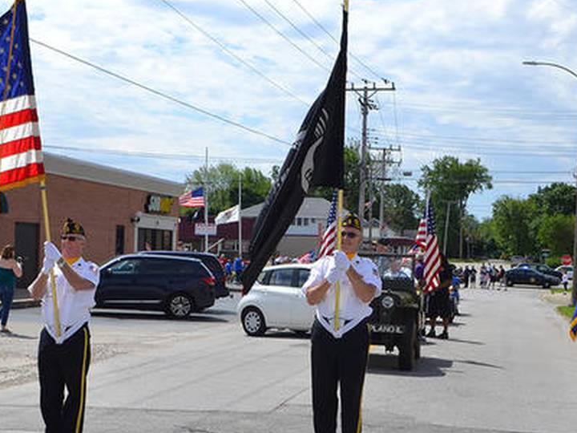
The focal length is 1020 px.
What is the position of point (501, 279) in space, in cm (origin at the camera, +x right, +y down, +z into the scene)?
(1507, 446, 7194)

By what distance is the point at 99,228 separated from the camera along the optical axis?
43.3 metres

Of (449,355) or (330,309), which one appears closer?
(330,309)

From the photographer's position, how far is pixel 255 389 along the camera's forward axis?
12.4 meters

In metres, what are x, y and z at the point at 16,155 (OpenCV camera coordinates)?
(-2.27, -0.51, 8.55)

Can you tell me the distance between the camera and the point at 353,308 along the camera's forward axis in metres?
7.67

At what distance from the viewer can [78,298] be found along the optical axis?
8050 mm

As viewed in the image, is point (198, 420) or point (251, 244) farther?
point (198, 420)

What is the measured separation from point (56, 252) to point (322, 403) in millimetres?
2318

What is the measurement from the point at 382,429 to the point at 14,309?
63.0 feet

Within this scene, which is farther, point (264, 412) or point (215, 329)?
point (215, 329)

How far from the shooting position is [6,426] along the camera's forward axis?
944 cm

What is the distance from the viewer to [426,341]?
21.8m

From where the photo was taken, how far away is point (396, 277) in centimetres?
1703

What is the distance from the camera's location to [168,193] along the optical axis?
169 ft

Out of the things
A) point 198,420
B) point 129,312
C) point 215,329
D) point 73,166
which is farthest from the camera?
point 73,166

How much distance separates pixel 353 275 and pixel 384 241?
126 ft

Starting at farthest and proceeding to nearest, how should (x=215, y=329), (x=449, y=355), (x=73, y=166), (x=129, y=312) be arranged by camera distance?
(x=73, y=166)
(x=129, y=312)
(x=215, y=329)
(x=449, y=355)

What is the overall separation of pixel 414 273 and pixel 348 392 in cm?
1718

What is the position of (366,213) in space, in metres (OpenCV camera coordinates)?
(5.32, -0.19, 69.33)

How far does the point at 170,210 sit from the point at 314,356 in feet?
146

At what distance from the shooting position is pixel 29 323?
2271 centimetres

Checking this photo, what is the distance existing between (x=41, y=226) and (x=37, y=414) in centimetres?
2963
